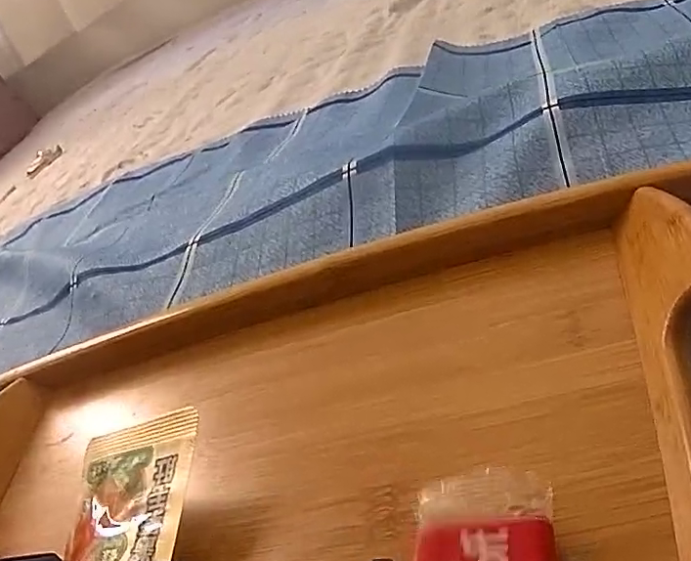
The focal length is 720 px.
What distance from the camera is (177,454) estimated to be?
0.829 feet

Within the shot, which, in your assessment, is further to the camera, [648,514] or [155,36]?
[155,36]

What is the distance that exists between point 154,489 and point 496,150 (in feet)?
0.71

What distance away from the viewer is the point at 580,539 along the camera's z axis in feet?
0.56

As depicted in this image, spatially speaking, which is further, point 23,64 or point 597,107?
point 23,64

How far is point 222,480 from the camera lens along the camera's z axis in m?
0.25

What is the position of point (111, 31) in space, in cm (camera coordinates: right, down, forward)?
(-53.7, -56.7, 152.5)

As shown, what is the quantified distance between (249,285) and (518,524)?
204 millimetres

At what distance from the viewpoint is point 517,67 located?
0.47 m

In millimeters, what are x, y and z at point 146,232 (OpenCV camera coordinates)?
(-140, -37, 501)

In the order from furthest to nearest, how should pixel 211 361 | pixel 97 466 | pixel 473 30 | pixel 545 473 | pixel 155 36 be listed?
pixel 155 36 > pixel 473 30 > pixel 211 361 > pixel 97 466 > pixel 545 473

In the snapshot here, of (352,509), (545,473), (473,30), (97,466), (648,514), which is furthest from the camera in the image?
(473,30)

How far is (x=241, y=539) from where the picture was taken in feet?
0.74

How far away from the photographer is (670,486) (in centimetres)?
17.0

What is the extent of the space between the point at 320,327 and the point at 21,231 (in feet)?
1.85

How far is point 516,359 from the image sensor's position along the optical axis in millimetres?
235

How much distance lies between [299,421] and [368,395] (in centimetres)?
2.7

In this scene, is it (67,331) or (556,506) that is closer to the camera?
(556,506)

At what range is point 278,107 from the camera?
648 millimetres

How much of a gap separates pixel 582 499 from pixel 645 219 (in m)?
0.11

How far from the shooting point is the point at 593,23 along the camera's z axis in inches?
19.36

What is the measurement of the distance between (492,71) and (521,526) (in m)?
0.40

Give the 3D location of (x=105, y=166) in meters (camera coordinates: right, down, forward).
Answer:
(-0.275, -0.135, 0.798)
